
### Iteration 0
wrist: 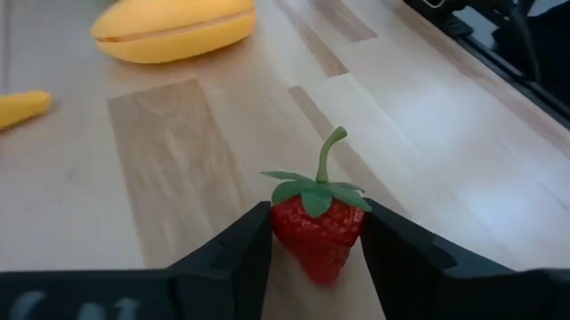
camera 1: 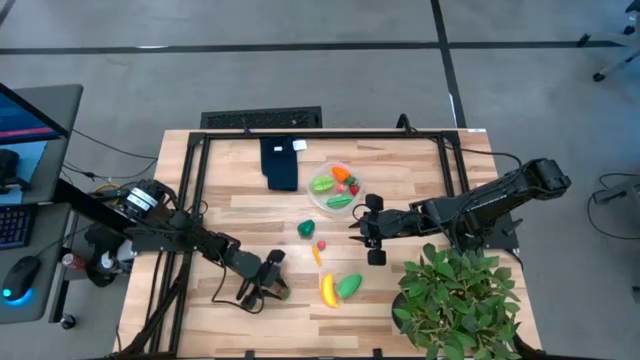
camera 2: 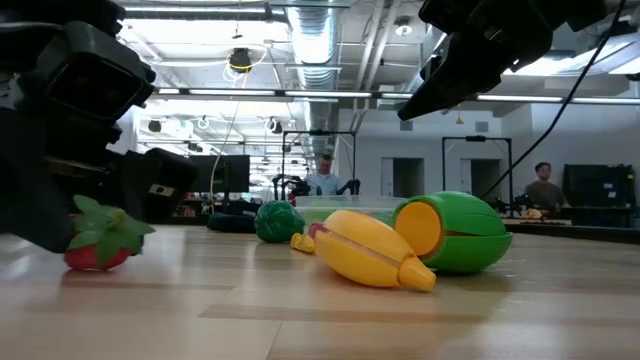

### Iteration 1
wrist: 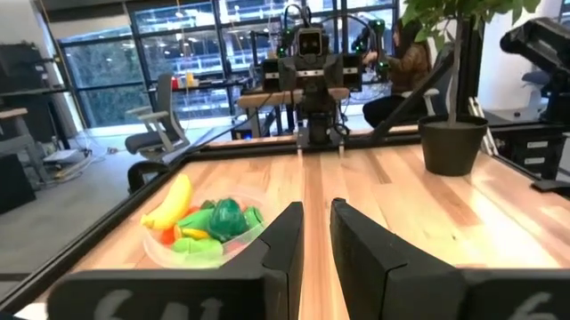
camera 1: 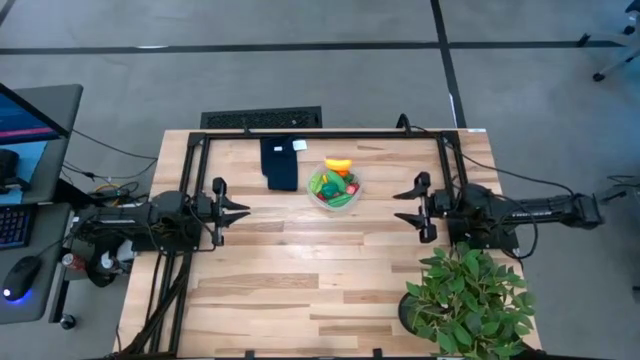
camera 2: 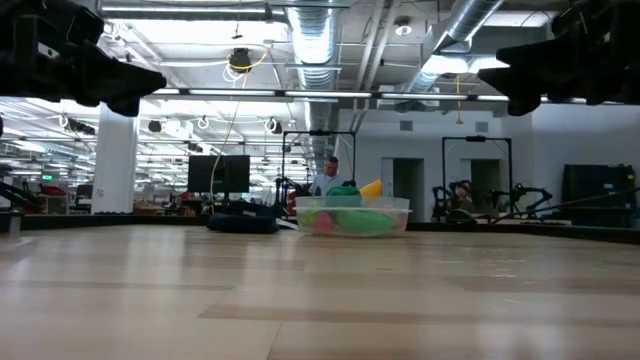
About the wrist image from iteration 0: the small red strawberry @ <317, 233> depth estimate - 94 millimeters
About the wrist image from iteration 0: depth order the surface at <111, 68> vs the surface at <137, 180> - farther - the surface at <111, 68>
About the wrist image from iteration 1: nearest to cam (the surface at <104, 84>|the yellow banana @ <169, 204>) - the yellow banana @ <169, 204>
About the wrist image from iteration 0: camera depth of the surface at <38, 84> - 143 millimeters
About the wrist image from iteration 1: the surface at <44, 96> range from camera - 3480 millimeters
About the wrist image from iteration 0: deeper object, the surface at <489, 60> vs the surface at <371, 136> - the surface at <489, 60>
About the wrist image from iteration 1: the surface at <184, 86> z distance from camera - 4259 millimeters
